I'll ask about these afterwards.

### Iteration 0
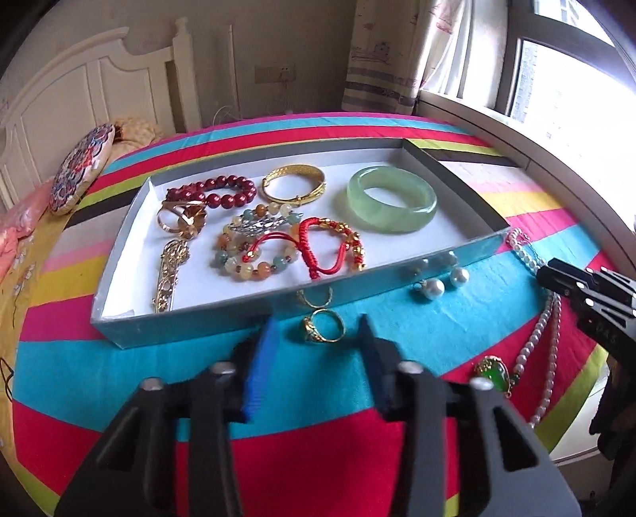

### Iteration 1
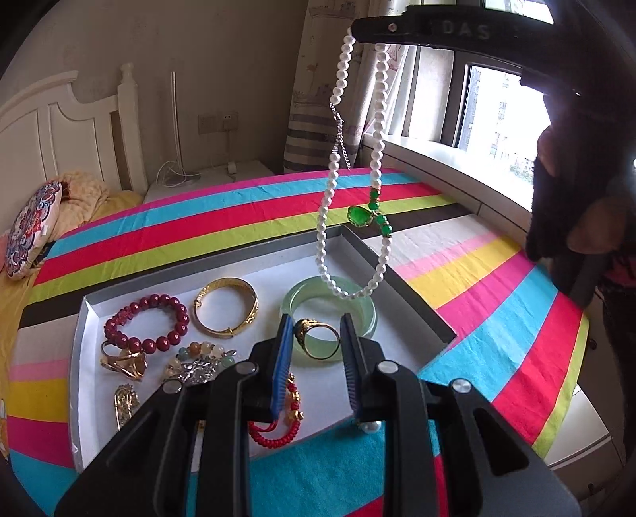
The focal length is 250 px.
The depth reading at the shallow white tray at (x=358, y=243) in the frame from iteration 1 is 25.3 centimetres.
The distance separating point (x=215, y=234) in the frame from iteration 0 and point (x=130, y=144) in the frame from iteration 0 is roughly 89.2 centimetres.
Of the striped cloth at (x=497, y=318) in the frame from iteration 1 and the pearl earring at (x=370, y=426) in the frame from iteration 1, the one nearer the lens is the pearl earring.
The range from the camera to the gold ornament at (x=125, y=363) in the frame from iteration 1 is 12.5 centimetres.
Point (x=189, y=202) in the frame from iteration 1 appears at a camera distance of 37.5 centimetres.
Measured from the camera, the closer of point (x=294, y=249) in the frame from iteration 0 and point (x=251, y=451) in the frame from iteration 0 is point (x=251, y=451) in the frame from iteration 0.
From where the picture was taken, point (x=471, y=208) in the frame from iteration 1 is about 43.9 centimetres away.
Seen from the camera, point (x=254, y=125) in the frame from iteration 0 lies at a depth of 38.8 centimetres.
